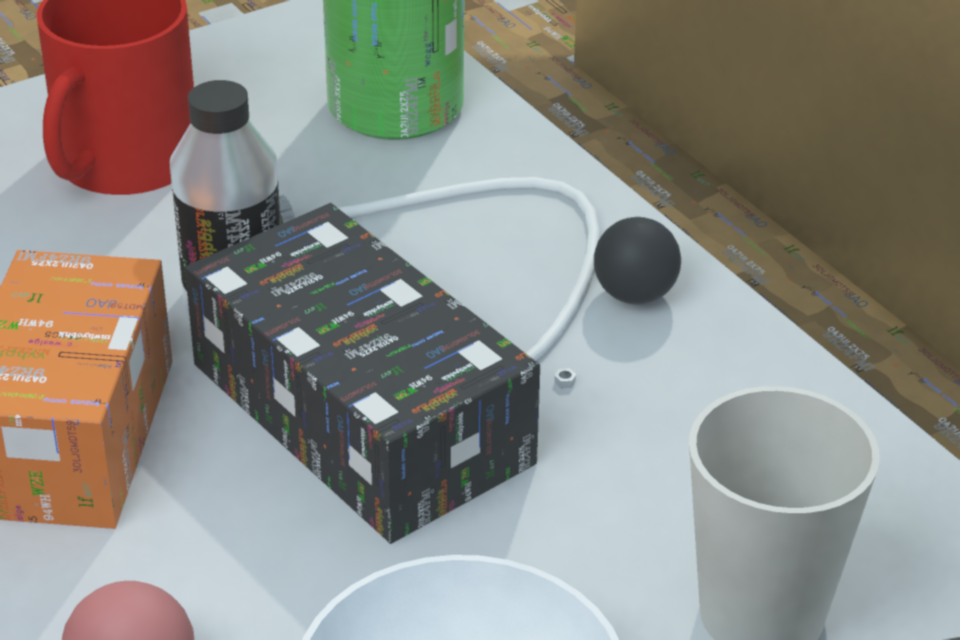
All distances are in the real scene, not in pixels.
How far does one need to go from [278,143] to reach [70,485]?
33.6cm

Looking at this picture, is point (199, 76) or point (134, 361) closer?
point (134, 361)

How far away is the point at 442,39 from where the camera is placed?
3.974 ft

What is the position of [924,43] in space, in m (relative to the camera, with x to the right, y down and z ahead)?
(0.433, -0.269, 2.033)

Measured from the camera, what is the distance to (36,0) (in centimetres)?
273.5

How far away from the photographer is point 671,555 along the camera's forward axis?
976 mm

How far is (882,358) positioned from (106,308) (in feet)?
4.293

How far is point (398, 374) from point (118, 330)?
0.137m

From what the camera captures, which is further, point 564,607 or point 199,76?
point 199,76

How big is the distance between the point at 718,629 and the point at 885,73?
4.171 ft

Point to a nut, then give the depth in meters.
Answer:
(567, 375), 1.074 meters

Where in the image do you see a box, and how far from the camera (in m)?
[364,369], 0.979 m

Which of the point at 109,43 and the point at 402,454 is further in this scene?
the point at 109,43

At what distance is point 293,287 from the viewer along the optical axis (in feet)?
3.371

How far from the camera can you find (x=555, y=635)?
0.898 m

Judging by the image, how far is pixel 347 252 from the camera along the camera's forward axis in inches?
41.36

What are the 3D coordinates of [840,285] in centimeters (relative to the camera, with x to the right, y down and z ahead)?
(39.1, -3.7, 226.9)

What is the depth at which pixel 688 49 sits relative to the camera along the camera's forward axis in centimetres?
238.6

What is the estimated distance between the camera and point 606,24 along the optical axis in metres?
2.518
